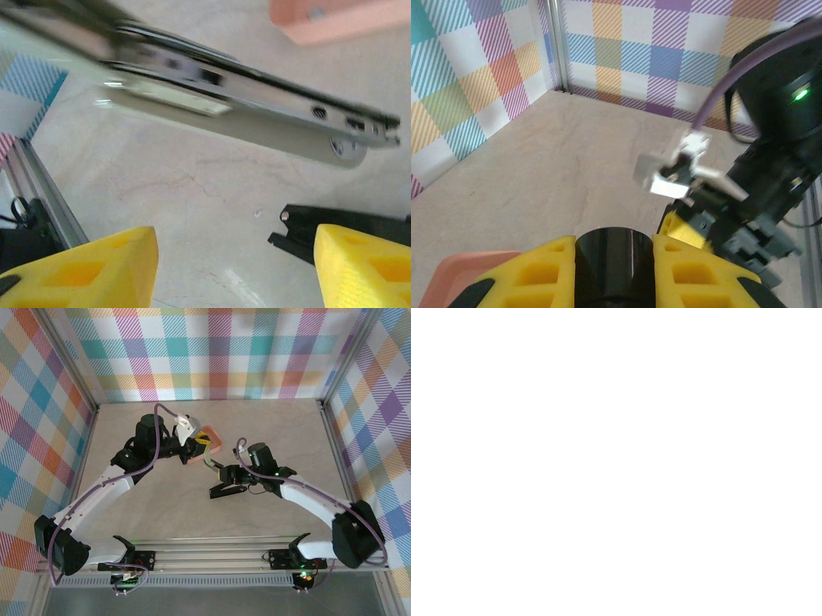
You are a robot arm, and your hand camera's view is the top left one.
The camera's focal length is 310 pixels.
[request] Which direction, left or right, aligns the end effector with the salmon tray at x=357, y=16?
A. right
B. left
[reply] A
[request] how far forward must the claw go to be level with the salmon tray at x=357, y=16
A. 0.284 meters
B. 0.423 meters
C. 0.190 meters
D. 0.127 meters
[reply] C
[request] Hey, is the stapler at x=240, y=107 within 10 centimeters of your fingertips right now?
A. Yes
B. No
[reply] A
